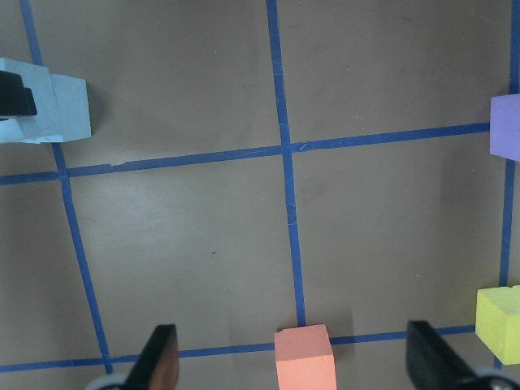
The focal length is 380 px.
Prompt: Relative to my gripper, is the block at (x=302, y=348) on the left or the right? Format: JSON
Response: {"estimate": "right"}

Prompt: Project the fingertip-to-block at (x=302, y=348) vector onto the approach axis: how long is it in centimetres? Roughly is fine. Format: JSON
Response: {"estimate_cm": 24}

